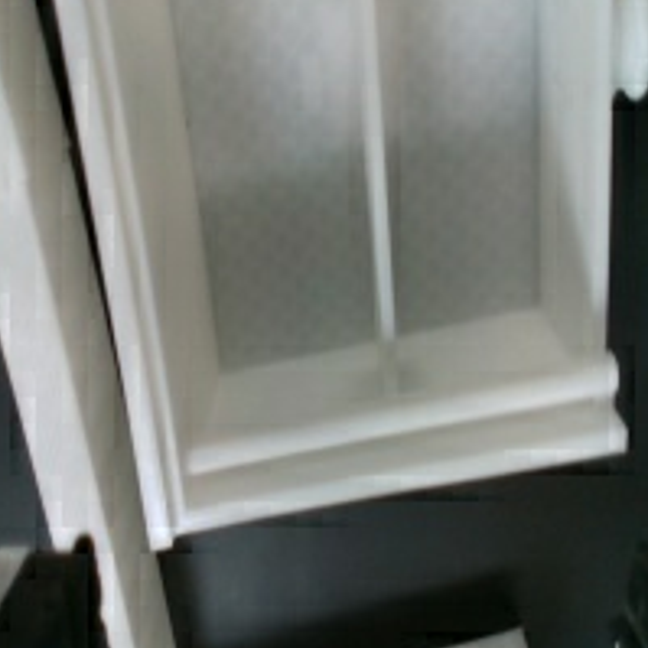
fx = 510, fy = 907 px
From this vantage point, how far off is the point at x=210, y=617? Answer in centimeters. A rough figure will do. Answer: 23 cm
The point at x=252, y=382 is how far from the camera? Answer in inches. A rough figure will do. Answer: 8 in
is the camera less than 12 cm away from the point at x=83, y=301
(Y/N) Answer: N
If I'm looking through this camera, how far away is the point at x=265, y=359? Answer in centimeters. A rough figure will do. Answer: 20 cm
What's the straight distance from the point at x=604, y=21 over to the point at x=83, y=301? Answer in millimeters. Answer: 171 mm
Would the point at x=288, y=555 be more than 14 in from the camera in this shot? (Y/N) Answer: N
